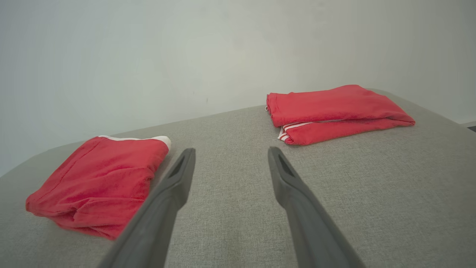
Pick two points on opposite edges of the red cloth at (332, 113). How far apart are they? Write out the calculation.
True size ≈ 21.4 cm
Edges: (272, 120), (399, 107)
Apparent size = √((399 - 272)² + (120 - 107)²) = 128 px
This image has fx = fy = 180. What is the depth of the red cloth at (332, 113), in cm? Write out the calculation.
Distance from the camera = focal length · true size / apparent size = 180 · 21.4 / 128 = 30.1 cm
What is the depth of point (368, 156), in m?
0.241
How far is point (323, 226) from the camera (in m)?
0.063
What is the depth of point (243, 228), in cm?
19.0
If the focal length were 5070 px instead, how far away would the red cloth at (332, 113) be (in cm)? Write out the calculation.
Distance from the camera = focal length · true size / apparent size = 5070 · 21.4 / 128 = 847.6 cm
